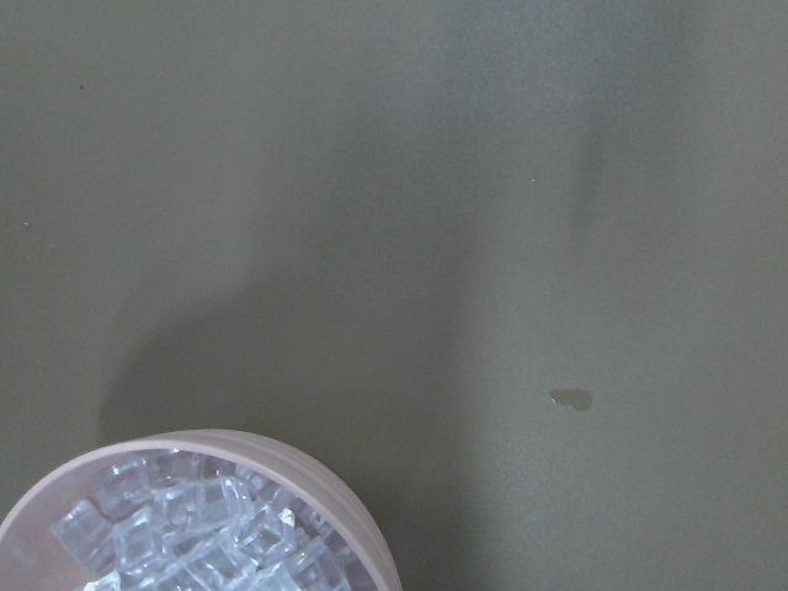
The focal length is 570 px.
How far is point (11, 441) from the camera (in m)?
0.36
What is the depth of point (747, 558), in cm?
29.9
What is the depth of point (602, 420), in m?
0.30
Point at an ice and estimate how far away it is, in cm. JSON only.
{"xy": [83, 532], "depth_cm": 28.5}
